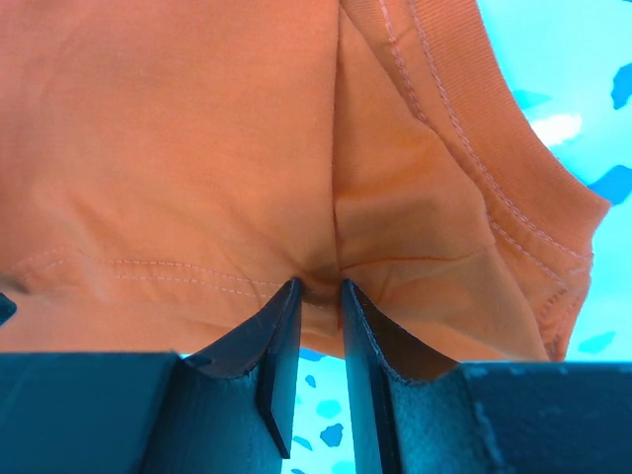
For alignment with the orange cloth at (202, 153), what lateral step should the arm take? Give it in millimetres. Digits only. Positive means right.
-40
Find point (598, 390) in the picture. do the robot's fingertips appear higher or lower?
higher
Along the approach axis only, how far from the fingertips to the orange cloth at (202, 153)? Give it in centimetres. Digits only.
2.7
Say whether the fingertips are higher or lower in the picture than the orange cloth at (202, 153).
lower
